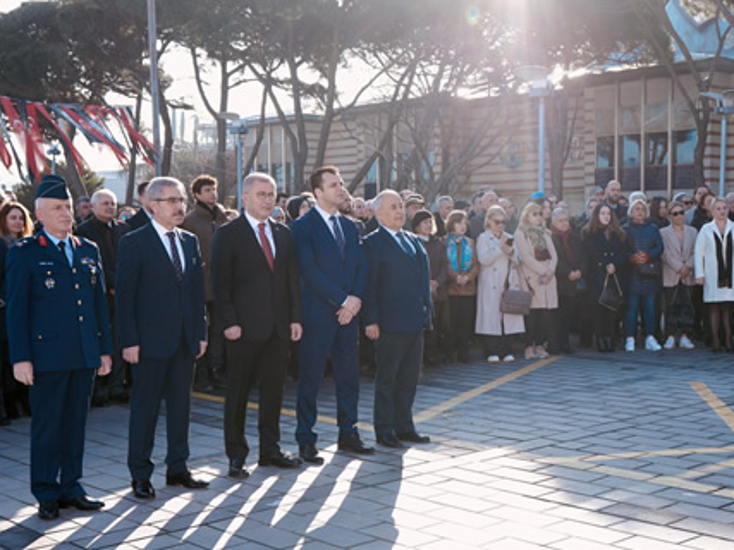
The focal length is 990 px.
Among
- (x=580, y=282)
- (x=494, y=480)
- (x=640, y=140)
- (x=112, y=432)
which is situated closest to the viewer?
(x=494, y=480)

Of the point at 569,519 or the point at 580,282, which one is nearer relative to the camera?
the point at 569,519

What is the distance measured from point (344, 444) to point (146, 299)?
6.30 feet

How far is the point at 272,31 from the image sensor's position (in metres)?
26.1

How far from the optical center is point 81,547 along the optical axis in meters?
5.01

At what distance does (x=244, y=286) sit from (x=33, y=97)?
25.6 meters

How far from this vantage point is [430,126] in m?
27.5

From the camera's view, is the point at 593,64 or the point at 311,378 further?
the point at 593,64

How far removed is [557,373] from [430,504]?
5.41 metres

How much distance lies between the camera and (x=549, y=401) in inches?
353

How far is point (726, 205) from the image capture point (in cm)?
1199

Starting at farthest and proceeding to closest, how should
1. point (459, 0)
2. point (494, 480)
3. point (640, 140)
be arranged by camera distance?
point (640, 140)
point (459, 0)
point (494, 480)

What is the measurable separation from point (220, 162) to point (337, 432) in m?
24.2

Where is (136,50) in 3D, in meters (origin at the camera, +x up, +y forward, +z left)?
(6.54, 29.45, 6.69)

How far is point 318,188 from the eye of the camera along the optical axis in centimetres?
688

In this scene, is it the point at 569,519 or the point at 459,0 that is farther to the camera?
the point at 459,0

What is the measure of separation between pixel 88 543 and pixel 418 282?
124 inches

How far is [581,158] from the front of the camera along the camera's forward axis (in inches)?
1466

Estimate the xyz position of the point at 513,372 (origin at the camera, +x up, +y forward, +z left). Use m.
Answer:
(-1.08, 10.96, -1.63)

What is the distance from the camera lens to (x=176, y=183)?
238 inches

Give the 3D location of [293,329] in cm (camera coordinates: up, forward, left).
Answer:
(-36, 667, 49)

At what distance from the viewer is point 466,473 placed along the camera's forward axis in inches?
247

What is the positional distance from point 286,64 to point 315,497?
75.5ft
